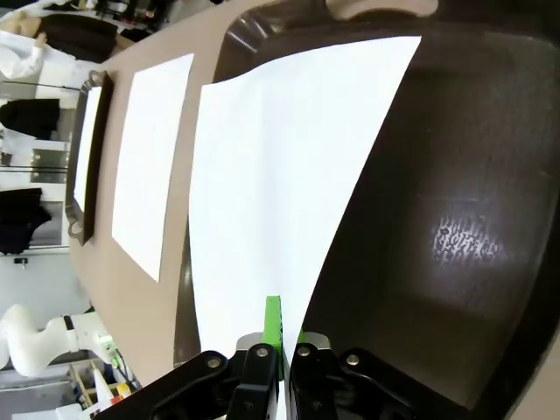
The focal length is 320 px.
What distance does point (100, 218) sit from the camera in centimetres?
58.4

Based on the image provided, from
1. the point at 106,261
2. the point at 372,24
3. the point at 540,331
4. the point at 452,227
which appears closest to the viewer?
the point at 540,331

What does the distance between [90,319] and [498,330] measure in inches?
39.65

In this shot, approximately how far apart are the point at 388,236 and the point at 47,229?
5.007 meters

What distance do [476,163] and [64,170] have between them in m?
4.693

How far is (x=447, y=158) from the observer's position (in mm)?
155

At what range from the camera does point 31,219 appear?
325.0cm

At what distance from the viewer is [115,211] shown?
50.9cm

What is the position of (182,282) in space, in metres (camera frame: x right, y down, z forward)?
(-0.099, 0.062, 0.301)

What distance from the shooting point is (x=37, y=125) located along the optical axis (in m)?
2.903

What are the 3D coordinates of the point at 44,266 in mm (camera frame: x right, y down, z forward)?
(-3507, 686, 3701)

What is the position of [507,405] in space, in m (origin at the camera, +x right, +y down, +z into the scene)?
(0.115, 0.095, 0.111)

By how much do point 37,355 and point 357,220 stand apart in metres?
0.929

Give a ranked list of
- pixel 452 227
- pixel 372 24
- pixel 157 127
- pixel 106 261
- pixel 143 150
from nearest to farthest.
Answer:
1. pixel 452 227
2. pixel 372 24
3. pixel 157 127
4. pixel 143 150
5. pixel 106 261

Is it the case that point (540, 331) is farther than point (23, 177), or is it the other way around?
point (23, 177)

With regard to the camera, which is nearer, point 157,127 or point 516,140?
point 516,140

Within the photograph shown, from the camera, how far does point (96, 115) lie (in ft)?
1.792

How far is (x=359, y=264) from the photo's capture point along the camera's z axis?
0.634ft

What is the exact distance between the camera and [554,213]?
11.5cm

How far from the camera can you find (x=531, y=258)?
0.124 m

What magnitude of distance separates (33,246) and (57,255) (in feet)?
1.345

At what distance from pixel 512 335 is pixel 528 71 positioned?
14.2 cm
